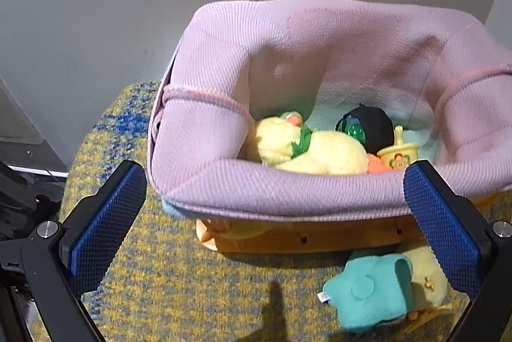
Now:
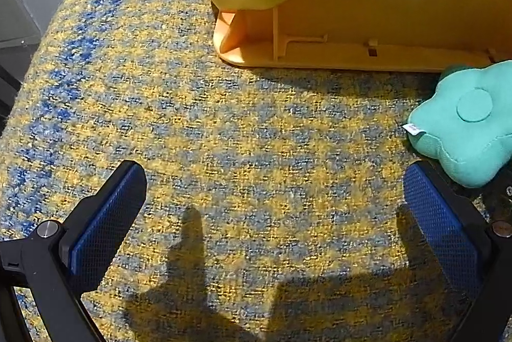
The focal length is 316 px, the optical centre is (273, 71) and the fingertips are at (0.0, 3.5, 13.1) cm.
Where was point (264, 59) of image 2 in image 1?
[230, 248]
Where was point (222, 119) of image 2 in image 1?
[206, 283]
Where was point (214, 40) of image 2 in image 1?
[196, 229]
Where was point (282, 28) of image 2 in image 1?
[240, 231]
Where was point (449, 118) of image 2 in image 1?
[346, 293]
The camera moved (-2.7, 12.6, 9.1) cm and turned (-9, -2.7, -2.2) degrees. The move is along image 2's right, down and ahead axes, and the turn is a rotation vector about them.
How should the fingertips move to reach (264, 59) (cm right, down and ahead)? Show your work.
Same point in image 1: (230, 248)
Lens distortion: too large to triangulate
Depth ~ 19.2 cm
Right of the camera = (x - centre x) * depth / focal length = (264 - 273) * 19.2 / 316 = -0.5 cm
Down from the camera = (y - centre y) * depth / focal length = (59 - 71) * 19.2 / 316 = -0.7 cm
From the fingertips = (right, down, depth) - fingertips = (-0.5, -0.7, 19.2) - (0.0, 3.5, 13.1) = (-0.5, -4.2, 6.1) cm
Would the fingertips close on that exact spot? no
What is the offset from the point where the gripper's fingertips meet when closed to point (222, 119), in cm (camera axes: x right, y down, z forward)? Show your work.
Same point in image 1: (206, 283)
Lens distortion: too large to triangulate
Depth ~ 17.6 cm
Right of the camera = (x - centre x) * depth / focal length = (222 - 273) * 17.6 / 316 = -2.8 cm
Down from the camera = (y - centre y) * depth / focal length = (119 - 71) * 17.6 / 316 = 2.7 cm
From the fingertips = (right, down, depth) - fingertips = (-2.8, 2.7, 17.6) - (0.0, 3.5, 13.1) = (-2.8, -0.8, 4.5) cm
Would the fingertips close on that exact spot? no
